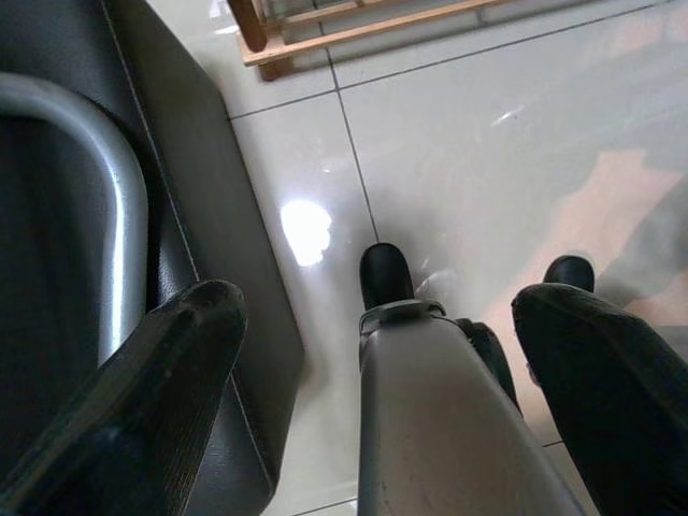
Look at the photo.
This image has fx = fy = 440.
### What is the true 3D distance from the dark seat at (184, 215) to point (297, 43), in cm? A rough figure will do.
approx. 38 cm

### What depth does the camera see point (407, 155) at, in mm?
approx. 623 mm

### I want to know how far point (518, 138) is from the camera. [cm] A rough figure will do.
approx. 61 cm

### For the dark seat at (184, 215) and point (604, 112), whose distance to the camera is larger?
point (604, 112)

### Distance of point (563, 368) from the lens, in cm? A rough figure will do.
approx. 8 cm

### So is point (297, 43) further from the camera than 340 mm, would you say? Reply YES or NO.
YES

